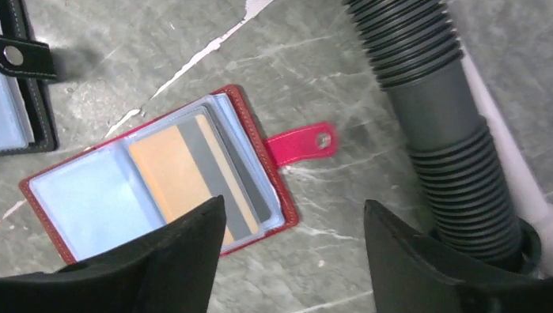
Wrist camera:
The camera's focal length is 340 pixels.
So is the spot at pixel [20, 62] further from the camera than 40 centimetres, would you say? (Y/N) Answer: N.
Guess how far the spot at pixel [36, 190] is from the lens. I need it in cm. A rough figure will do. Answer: 24
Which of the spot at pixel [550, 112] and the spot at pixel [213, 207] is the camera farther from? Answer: spot at pixel [550, 112]
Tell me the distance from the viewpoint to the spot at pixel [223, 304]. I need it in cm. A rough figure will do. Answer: 25
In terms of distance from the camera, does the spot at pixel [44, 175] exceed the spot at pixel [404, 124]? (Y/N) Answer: Y.
